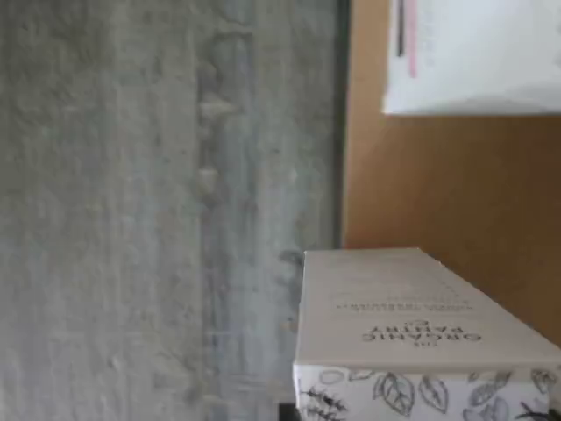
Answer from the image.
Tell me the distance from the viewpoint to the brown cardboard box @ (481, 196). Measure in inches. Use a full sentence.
The brown cardboard box @ (481, 196) is at a depth of 12.1in.
